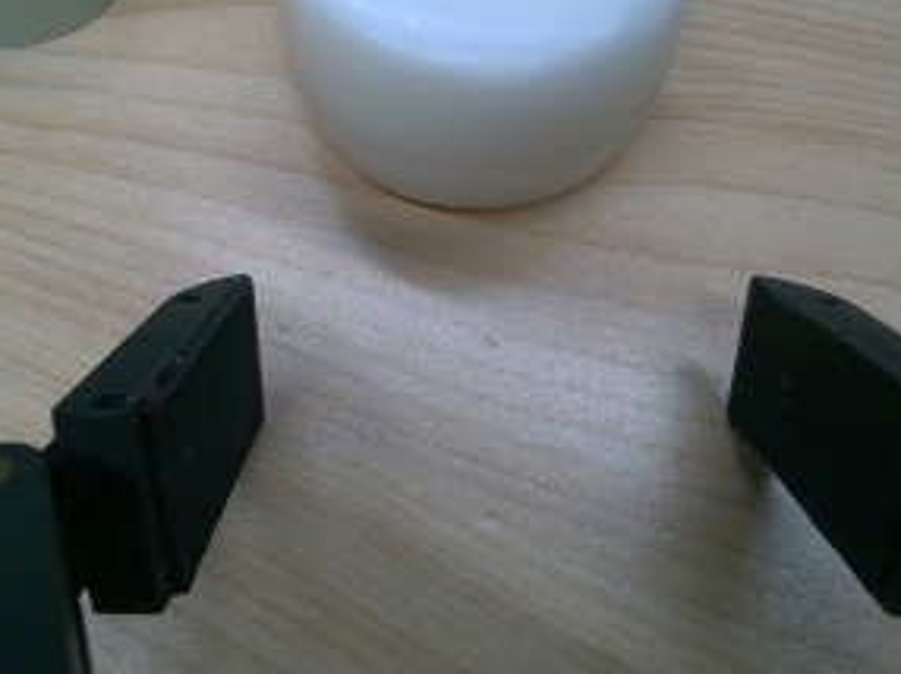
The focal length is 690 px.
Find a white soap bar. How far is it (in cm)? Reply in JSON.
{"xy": [480, 29], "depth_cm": 9.4}
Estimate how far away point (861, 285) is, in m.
0.116
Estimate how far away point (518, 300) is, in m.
0.114
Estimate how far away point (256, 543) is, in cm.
9.7
